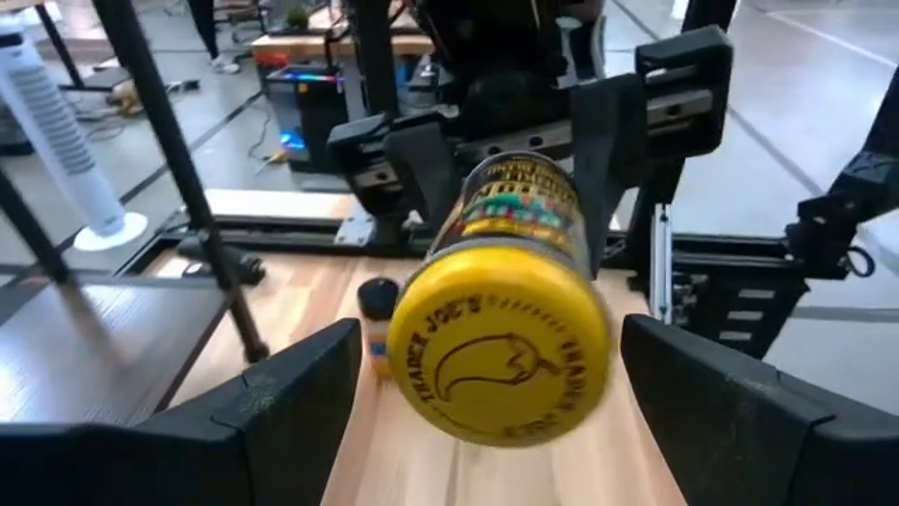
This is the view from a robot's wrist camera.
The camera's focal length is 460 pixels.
> From the wrist cam's point of view, where is the jar at (513, 309) relative to the gripper's aim, horizontally and vertically, in centimeters?
0.1 cm to the right, 1.9 cm up
